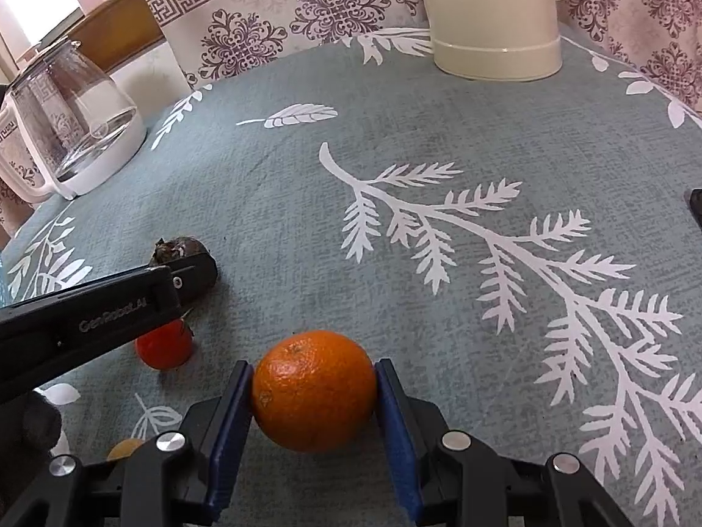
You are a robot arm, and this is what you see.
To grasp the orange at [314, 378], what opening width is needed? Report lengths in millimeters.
It's about 37 mm across.
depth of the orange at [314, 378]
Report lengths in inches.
Its depth is about 4.0 in.
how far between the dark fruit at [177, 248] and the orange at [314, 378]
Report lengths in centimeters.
Roughly 13.0 cm.
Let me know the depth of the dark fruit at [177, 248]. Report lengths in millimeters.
Around 198 mm.
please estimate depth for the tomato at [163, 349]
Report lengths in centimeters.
Approximately 16.2 cm.
